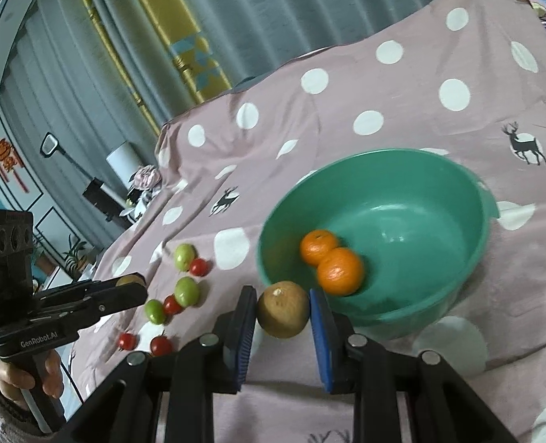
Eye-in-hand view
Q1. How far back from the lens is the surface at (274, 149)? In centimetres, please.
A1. 60.6

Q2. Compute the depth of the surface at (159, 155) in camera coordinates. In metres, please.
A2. 0.756

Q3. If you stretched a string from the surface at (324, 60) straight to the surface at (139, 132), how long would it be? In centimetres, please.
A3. 116.1

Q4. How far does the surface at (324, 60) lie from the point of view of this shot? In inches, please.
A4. 19.9

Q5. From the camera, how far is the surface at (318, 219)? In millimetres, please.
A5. 291

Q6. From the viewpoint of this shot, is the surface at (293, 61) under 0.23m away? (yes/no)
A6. No.

